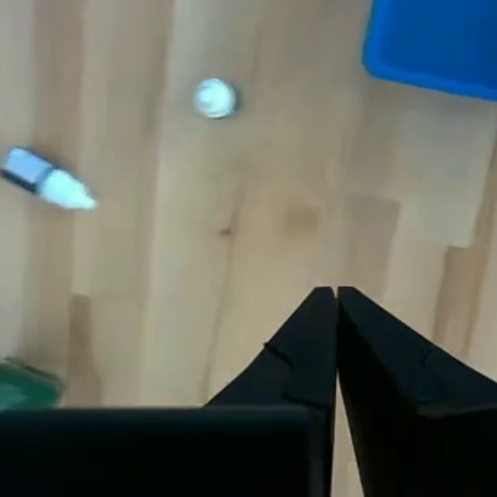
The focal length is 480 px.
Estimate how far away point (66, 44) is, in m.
0.24
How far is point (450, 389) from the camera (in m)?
0.06
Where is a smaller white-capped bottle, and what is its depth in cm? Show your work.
Pixel: (27, 168)
Endpoints: (40, 198), (58, 166)
Span in pixels = sqrt((58 - 40)^2 + (198 - 166)^2) = 37 px
True span ≈ 1.9 cm
Depth = focal length * true span / span in pixels = 480 * 1.9 / 37 = 24.6 cm
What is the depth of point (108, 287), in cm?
27.1
